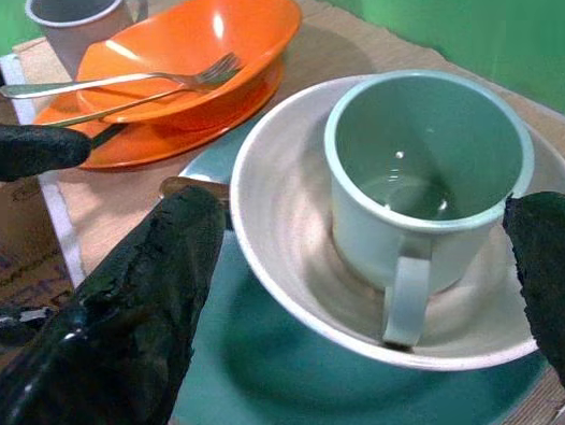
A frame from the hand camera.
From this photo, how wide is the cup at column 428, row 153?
7.7cm.
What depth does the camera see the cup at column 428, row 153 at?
22.9cm.
